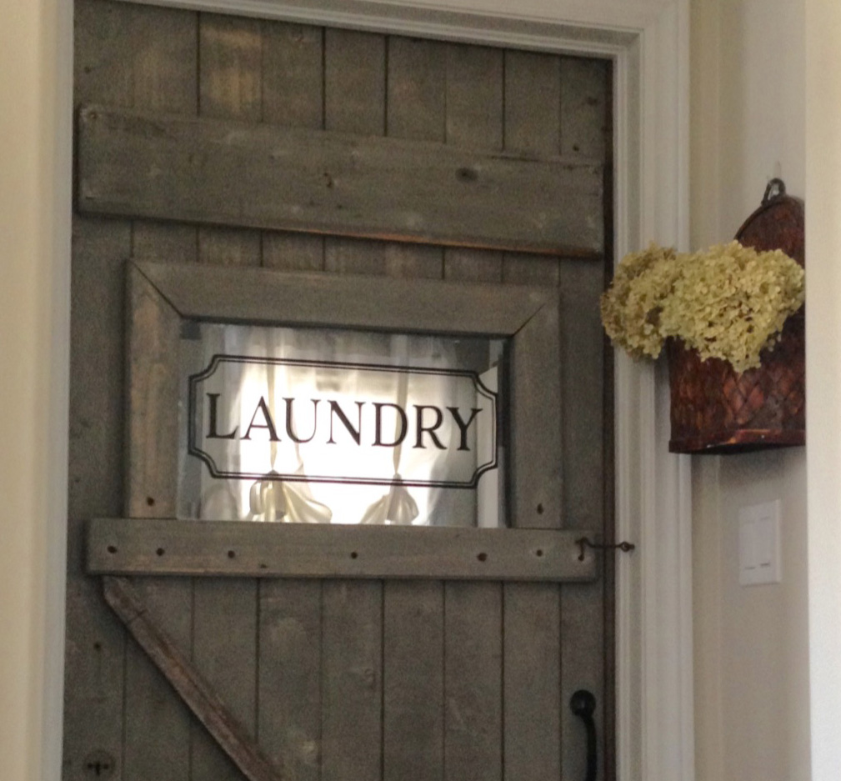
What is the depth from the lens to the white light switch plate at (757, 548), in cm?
208.0
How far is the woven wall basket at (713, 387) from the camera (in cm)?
194.4
